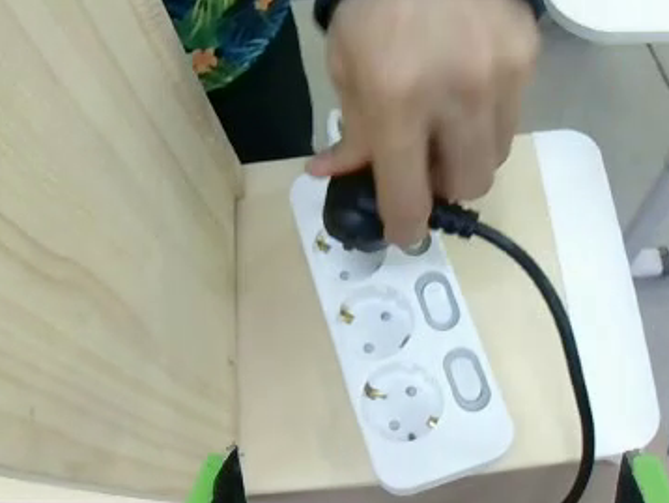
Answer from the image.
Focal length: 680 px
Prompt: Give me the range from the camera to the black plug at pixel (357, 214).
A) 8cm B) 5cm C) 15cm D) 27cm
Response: D) 27cm

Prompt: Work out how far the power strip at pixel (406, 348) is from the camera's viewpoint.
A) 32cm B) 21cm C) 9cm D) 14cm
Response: A) 32cm

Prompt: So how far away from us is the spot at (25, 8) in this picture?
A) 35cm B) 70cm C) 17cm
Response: C) 17cm

